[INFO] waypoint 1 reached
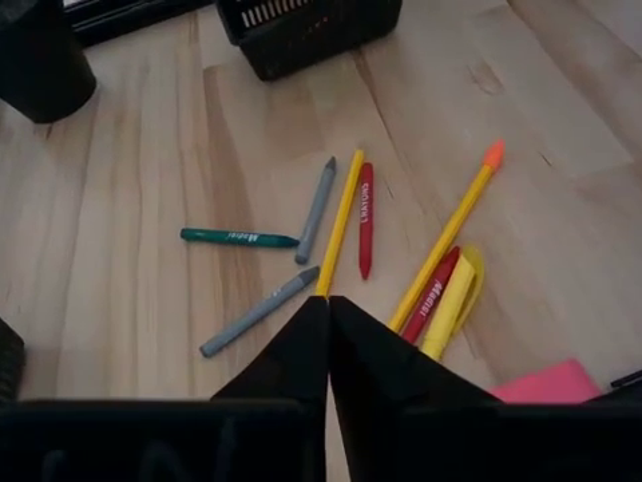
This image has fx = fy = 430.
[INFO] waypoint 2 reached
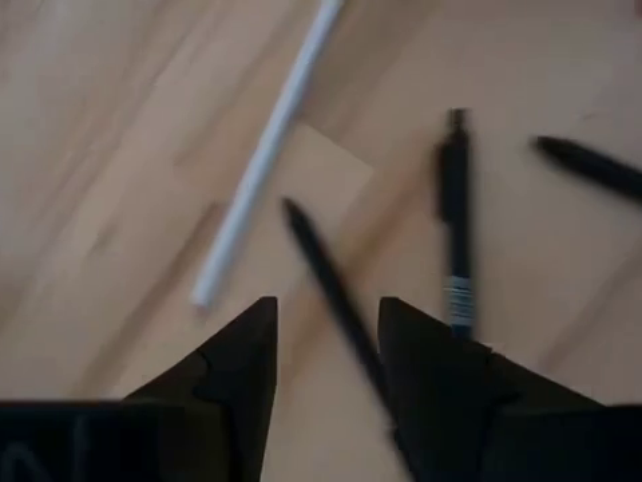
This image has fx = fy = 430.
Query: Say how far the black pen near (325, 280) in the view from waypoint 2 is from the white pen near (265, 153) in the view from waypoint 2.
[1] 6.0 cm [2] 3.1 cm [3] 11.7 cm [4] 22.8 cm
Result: 1
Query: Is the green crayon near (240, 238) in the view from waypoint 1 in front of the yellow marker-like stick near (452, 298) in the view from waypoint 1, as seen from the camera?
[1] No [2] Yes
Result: 1
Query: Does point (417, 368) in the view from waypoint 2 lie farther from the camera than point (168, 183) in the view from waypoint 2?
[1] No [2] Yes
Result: 1
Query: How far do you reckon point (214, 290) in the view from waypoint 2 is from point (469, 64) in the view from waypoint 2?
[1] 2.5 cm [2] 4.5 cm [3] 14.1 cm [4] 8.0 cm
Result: 3
